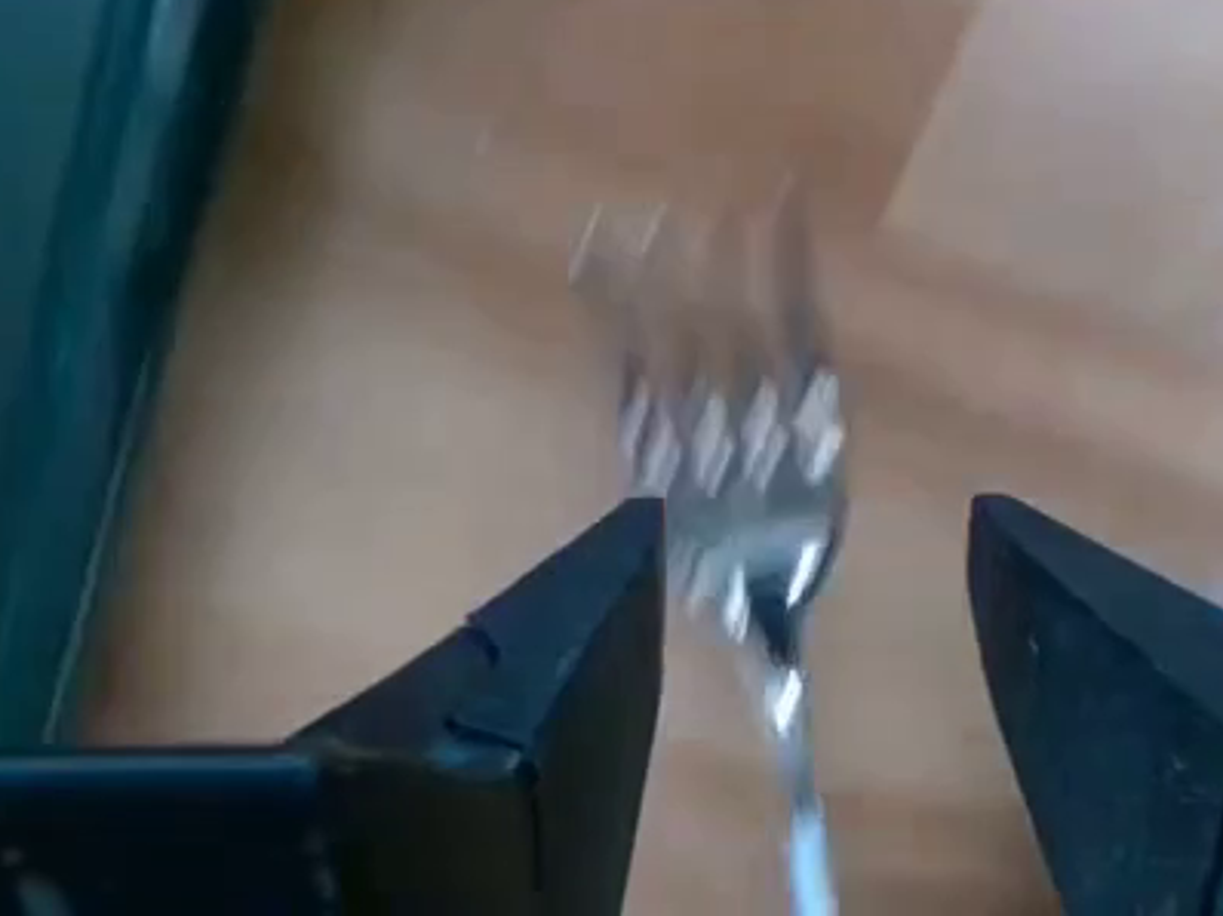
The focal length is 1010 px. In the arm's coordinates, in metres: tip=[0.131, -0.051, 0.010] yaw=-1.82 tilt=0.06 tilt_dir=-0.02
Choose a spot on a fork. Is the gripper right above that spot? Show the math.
Fork: pixel (732, 438)
Where the gripper would land: (819, 469)
Error right in the image ~ -0.011 m
Error up in the image ~ 0.003 m
Image right, in the arm's axes = (cos(yaw), sin(yaw)) = (cos(-1.82), sin(-1.82)) = (-0.247, -0.969)
Image up, in the arm's axes = (-sin(yaw), cos(yaw)) = (0.969, -0.247)
Move = error right * image right + error up * image up = -0.011 * (-0.247, -0.969) + 0.003 * (0.969, -0.247) = (0.006, 0.010) m
New position = tip + move = (0.131, -0.051) + (0.006, 0.010) = (0.137, -0.041) m
Length of the move = sqrt(0.006**2 + 0.010**2) = 0.012 m
Lined up (within 0.02 m)? 0.012 < 0.02, so yes
